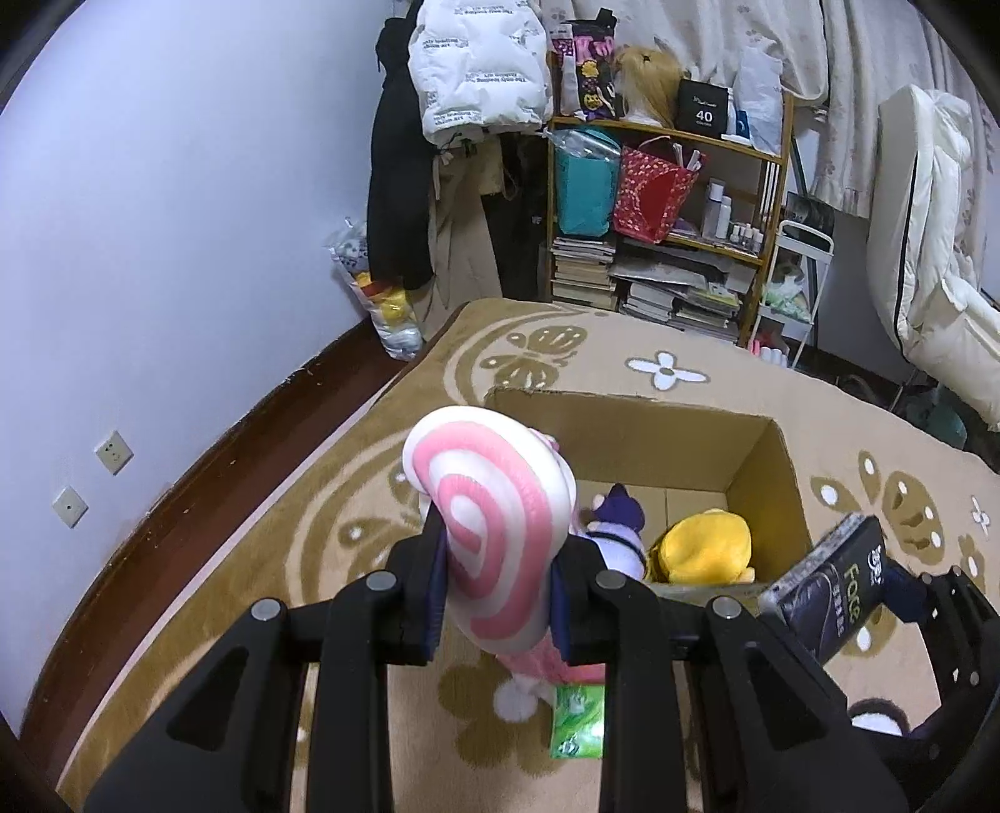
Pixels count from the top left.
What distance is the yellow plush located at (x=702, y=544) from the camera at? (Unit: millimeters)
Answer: roughly 254 mm
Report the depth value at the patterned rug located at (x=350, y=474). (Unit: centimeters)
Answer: roughly 39.6 cm
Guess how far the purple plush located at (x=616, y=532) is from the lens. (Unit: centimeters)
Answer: roughly 26.4 cm
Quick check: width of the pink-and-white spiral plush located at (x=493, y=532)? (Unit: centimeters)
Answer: roughly 3.6 cm
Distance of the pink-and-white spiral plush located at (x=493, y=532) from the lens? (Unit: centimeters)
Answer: roughly 9.2 cm
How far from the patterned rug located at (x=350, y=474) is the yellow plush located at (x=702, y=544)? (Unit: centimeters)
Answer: roughly 35.0 cm
